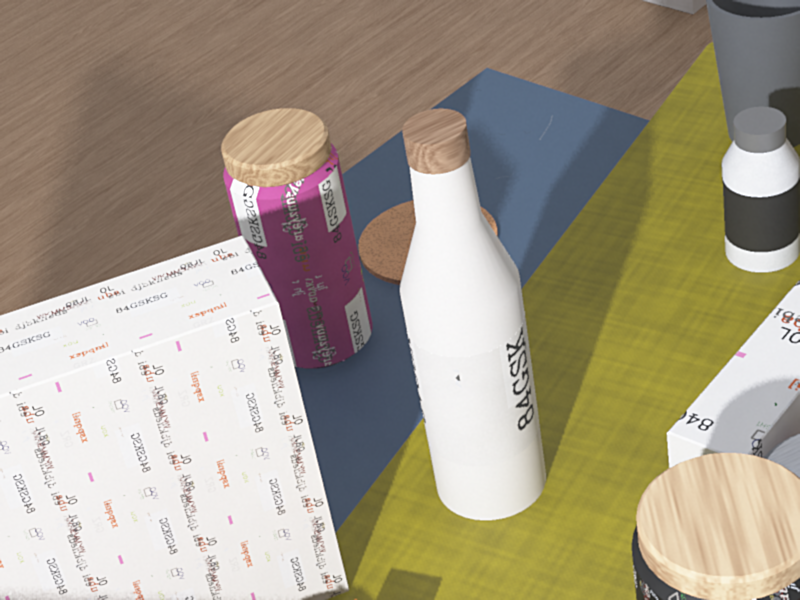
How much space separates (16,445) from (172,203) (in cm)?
180.4

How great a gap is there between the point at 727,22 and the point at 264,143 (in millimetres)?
320

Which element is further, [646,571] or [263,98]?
[263,98]

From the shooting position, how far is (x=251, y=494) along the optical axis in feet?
2.74

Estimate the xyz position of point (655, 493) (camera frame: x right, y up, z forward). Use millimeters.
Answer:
(112, -85, 753)

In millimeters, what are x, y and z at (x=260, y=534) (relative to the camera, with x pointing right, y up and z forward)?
(-69, -116, 850)

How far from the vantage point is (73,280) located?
243.7cm

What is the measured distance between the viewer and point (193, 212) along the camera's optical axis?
252.7cm

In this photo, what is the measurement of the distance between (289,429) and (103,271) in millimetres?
1668

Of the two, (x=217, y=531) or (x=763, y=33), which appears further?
(x=763, y=33)

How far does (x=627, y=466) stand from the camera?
0.94m

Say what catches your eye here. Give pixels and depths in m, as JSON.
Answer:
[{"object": "bottle", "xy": [467, 333], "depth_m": 0.840}]

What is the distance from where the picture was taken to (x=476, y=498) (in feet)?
2.99

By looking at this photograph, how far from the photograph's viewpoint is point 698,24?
2.73 meters

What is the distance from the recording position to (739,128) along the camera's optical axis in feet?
3.29

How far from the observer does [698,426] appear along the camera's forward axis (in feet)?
2.92

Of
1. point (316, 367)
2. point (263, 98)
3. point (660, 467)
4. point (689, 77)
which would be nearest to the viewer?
point (660, 467)

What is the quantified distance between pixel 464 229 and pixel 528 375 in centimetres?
10.1
